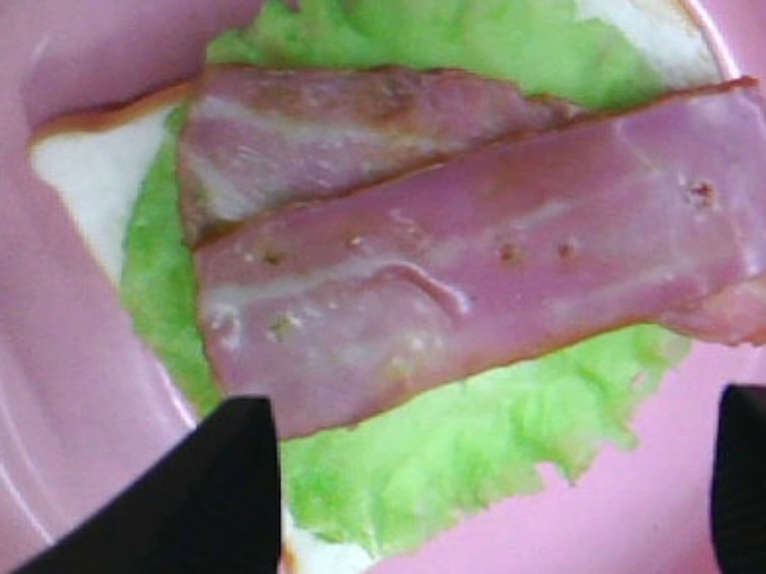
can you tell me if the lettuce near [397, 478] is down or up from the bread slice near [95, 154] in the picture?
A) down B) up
A) down
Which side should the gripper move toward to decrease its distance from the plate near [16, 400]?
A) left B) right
A) left
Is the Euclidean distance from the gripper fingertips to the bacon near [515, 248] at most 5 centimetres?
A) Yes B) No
B) No
